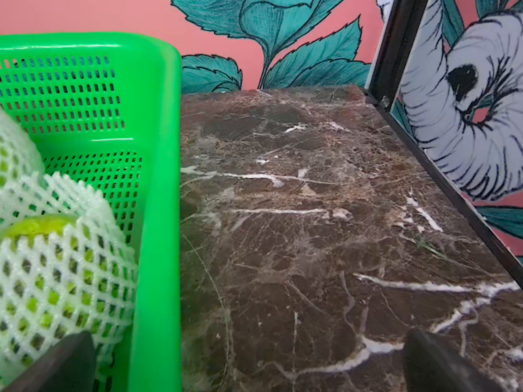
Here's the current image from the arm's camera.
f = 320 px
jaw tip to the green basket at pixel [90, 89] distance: 0.293m
